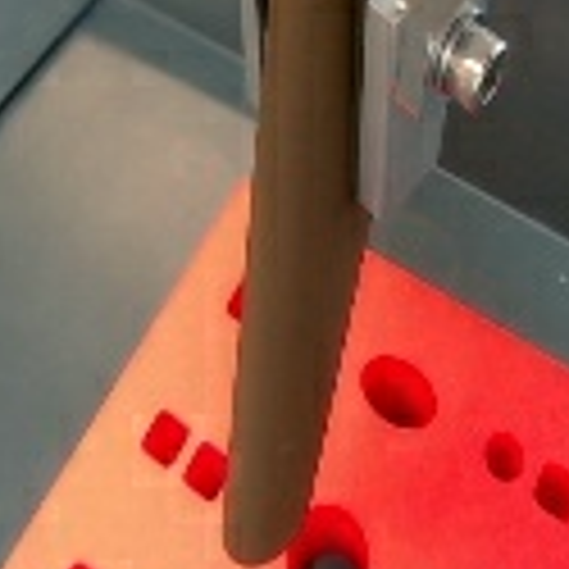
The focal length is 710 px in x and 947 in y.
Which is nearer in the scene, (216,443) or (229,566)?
(229,566)

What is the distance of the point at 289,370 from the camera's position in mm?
167

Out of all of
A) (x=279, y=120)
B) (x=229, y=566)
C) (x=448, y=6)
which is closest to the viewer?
(x=448, y=6)

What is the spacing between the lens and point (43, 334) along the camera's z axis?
0.423 m

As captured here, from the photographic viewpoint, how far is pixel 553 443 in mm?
321

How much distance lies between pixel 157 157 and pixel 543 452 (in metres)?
0.282

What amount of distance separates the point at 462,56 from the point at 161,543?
0.812 feet

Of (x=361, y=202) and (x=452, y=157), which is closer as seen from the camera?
(x=361, y=202)

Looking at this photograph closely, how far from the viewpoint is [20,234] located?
455mm

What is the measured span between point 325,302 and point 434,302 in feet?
0.696

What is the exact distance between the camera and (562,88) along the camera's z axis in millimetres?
388

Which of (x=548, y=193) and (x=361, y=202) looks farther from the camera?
(x=548, y=193)

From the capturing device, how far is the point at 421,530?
30.8 centimetres

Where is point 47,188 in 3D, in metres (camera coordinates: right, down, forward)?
(-0.155, -0.047, 0.470)

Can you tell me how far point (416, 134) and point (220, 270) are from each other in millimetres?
253

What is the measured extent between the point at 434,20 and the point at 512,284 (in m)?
0.327

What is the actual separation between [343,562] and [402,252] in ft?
0.497

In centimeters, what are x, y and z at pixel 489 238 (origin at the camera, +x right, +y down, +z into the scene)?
(12.5, -2.1, 42.9)

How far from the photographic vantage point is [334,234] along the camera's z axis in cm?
14.2

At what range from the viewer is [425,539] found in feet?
1.006

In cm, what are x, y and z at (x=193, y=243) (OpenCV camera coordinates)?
(-5.6, -1.9, 44.3)

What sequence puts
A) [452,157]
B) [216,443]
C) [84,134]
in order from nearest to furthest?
[216,443] → [452,157] → [84,134]

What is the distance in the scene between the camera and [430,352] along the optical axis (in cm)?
34.5
